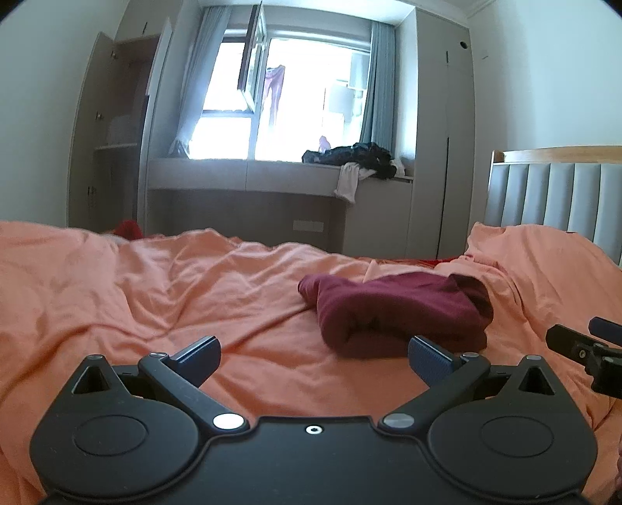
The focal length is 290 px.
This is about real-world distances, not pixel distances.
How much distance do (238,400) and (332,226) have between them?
7.050 feet

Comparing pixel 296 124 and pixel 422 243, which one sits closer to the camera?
pixel 422 243

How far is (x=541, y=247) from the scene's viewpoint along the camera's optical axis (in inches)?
27.27

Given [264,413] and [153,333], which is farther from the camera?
[153,333]

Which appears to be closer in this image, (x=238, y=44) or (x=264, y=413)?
(x=264, y=413)

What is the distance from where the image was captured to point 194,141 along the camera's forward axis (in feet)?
7.52

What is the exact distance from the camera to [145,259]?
620mm

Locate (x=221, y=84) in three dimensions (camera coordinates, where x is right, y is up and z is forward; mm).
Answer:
(-897, 1749, 2218)

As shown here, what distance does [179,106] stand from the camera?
1.98 meters

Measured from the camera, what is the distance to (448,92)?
72.41 inches

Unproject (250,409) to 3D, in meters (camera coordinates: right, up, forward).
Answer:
(-0.052, -0.110, 0.209)

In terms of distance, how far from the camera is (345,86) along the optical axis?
2607 millimetres

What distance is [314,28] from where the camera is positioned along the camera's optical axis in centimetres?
205.4

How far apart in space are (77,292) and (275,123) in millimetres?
2725

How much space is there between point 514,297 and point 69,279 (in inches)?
35.62

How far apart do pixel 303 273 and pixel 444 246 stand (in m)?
1.83

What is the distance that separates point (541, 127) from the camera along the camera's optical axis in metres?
1.25

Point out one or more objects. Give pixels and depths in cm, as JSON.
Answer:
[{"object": "dark maroon garment", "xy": [400, 310], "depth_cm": 27.2}, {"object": "orange bedsheet", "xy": [194, 295], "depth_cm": 49.1}]
